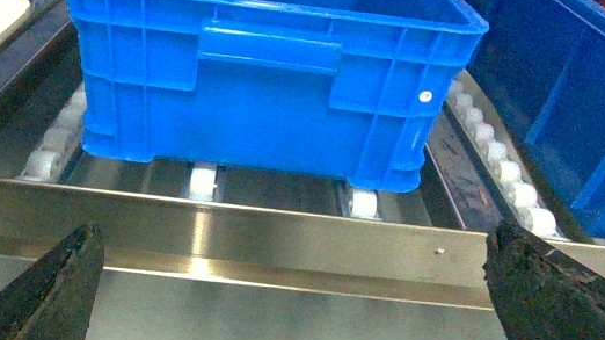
How close are the fingertips to the blue plastic crate at (272,56), distance-wise in millimetres?
245 mm
